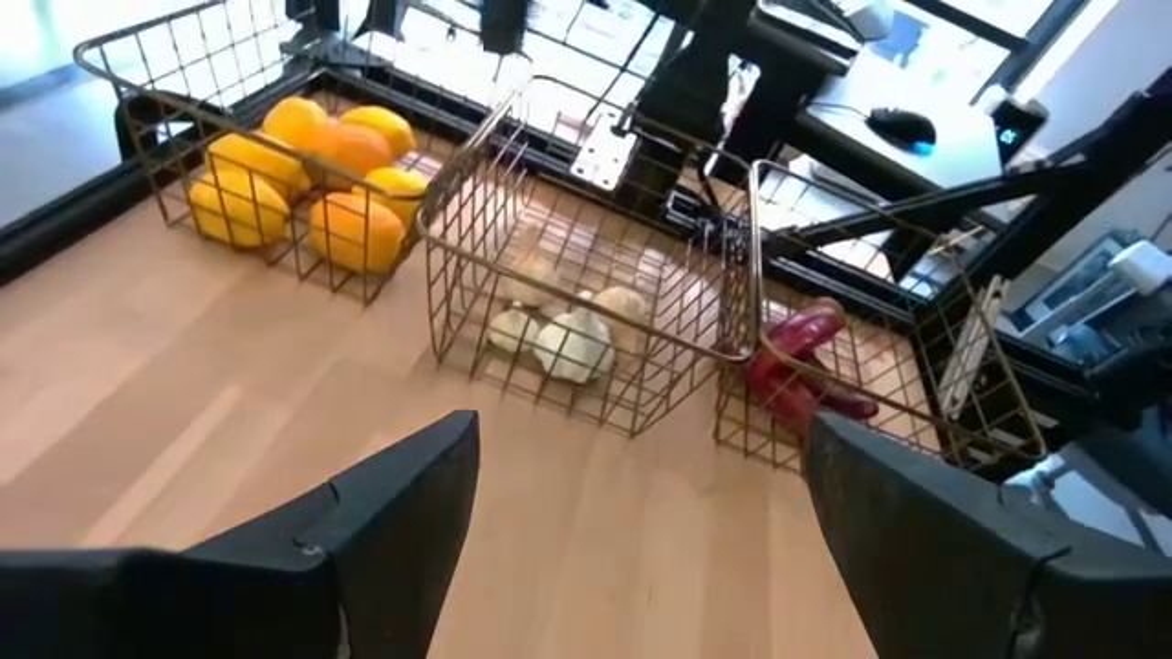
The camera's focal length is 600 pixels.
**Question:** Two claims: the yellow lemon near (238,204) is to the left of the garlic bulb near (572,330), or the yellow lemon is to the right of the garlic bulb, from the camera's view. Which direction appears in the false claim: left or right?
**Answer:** Right.

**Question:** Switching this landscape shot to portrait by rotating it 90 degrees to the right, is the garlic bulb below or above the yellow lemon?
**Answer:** Below.

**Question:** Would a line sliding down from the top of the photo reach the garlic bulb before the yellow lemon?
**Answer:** No.

